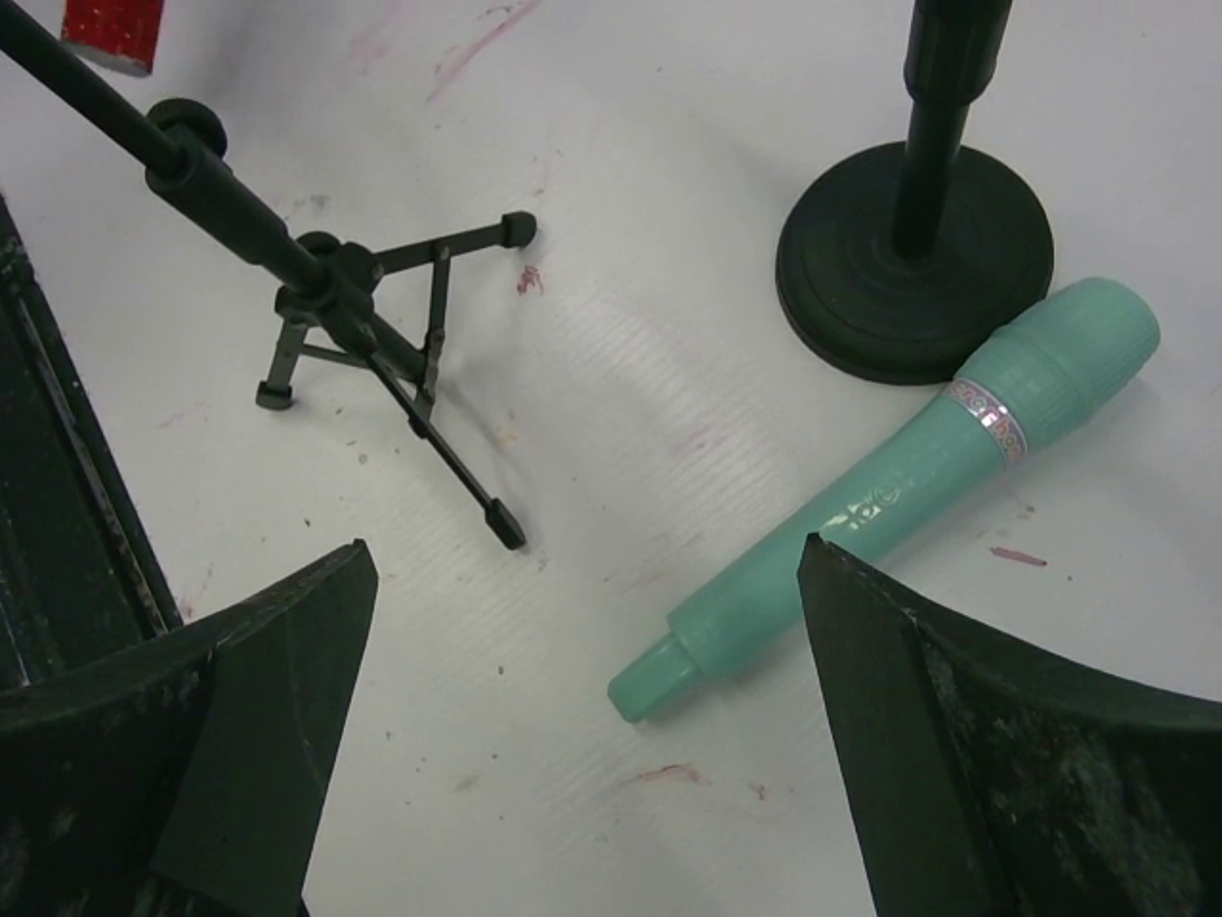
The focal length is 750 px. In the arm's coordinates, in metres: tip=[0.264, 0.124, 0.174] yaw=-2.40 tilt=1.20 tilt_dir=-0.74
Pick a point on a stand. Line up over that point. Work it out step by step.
Stand: at (913, 249)
Spot straight below the gripper: (682, 628)
Offset right in the image ≈ 0.098 m
Offset up in the image ≈ 0.144 m
Image right, in the arm's axes = (cos(yaw), sin(yaw)) = (cos(-2.40), sin(-2.40)) = (-0.737, -0.675)
Image up, in the arm's axes = (-sin(yaw), cos(yaw)) = (0.675, -0.737)
Move = offset right · image right + offset up · image up = 0.098 · (-0.737, -0.675) + 0.144 · (0.675, -0.737) = (0.025, -0.172) m
New position = tip + move = (0.264, 0.124) + (0.025, -0.172) = (0.289, -0.048) m
Distance to move = √(0.025² + (-0.172)²) = 0.174 m
Lined up before the move (within 0.02 m)? 0.174 ≥ 0.02, so no
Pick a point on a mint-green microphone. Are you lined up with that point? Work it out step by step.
Mint-green microphone: at (1045, 371)
Spot straight below the gripper: (682, 628)
Offset right in the image ≈ 0.130 m
Offset up in the image ≈ 0.080 m
Image right, in the arm's axes = (cos(yaw), sin(yaw)) = (cos(-2.40), sin(-2.40)) = (-0.737, -0.675)
Image up, in the arm's axes = (-sin(yaw), cos(yaw)) = (0.675, -0.737)
Move = offset right · image right + offset up · image up = 0.130 · (-0.737, -0.675) + 0.080 · (0.675, -0.737) = (-0.042, -0.147) m
New position = tip + move = (0.264, 0.124) + (-0.042, -0.147) = (0.222, -0.023) m
Distance to move = √((-0.042)² + (-0.147)²) = 0.153 m
Lined up (within 0.02 m)? 0.153 ≥ 0.02, so no
